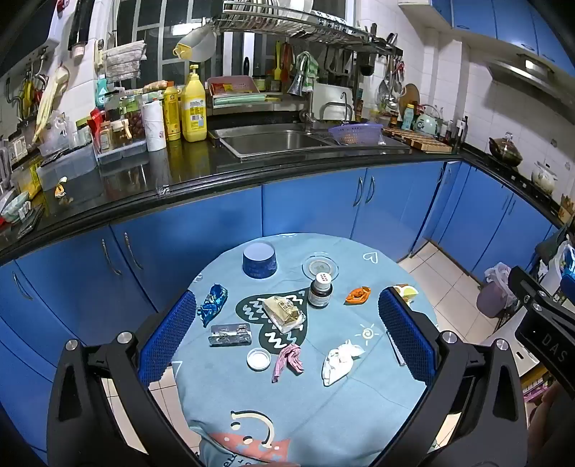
[request] How far does the spot at pixel (393, 346) lie from the point of view of this shot? Tell me briefly.
[reply] 340 mm from the camera.
[request] Give me the direct distance from the spot at pixel (393, 346) to the spot at pixel (190, 174). Tell me briefly.
[reply] 559 mm
[request] Determine whether the spot at pixel (177, 157) or the spot at pixel (175, 208) is closer to the camera. Tell me briefly.
[reply] The spot at pixel (175, 208) is the nearer one.
[request] I want to know how far the spot at pixel (190, 174) is from the camera. Tell me briefly.
[reply] 465 mm or so.
[request] Looking at this photo, what's the depth of the spot at pixel (475, 201)? Tell me briefly.
[reply] The camera is 1104 mm from the spot at pixel (475, 201).
[request] What depth does the camera see the spot at pixel (200, 344) at? Tell me briefly.
[reply] 340 mm.
[request] please estimate depth for the spot at pixel (344, 363)
Tell me briefly.
[reply] Close to 309 mm.
[request] Checking: how far is the spot at pixel (344, 363) from the spot at pixel (475, 201)? Tell me briefly.
[reply] The distance is about 1508 mm.
